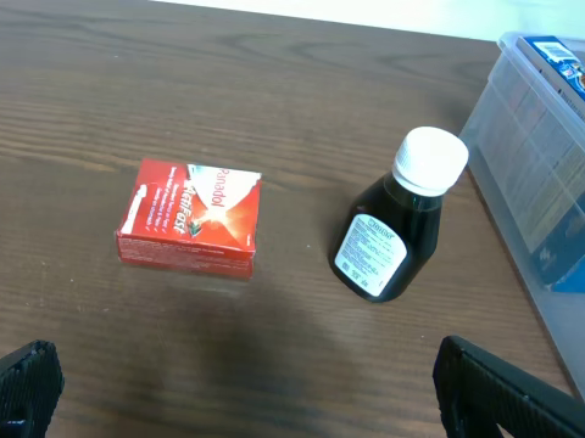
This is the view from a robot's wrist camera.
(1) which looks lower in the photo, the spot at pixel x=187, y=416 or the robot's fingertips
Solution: The spot at pixel x=187, y=416.
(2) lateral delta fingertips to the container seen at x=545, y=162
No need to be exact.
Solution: 22 centimetres right.
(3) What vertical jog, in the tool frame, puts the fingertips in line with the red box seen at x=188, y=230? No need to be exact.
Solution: 4 centimetres down.
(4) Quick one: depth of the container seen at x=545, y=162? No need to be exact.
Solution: Roughly 28 centimetres.
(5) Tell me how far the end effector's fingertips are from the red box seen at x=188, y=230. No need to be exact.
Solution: Roughly 15 centimetres.
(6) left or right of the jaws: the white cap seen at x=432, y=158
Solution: Right.
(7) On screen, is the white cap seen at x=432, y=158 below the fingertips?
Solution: No.
